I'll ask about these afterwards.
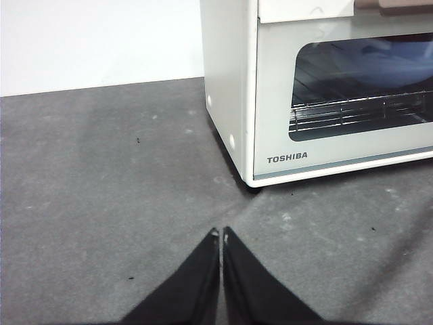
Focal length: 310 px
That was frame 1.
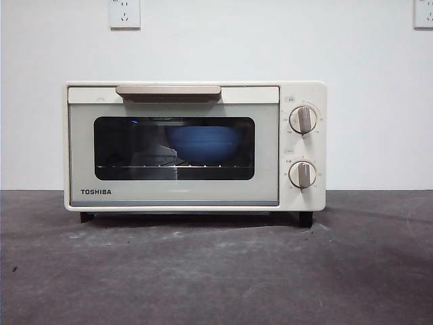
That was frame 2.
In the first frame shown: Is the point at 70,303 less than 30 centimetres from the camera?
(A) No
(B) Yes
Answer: B
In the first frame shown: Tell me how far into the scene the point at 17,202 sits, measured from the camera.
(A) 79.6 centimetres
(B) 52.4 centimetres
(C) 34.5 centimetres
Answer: C
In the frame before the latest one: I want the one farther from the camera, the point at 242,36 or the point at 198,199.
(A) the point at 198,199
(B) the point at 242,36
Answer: A
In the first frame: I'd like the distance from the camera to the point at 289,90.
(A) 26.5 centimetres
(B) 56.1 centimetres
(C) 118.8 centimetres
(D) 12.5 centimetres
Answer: A
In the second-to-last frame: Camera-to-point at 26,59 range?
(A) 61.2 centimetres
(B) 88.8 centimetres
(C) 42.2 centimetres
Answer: A
